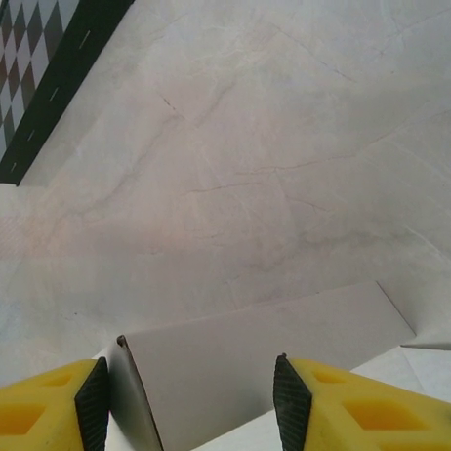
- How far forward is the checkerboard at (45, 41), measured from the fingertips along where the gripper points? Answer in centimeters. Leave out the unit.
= 34.5
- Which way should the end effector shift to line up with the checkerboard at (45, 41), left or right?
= left
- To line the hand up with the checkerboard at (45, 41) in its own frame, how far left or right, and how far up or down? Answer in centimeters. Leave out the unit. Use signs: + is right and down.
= (-14.0, -7.9)
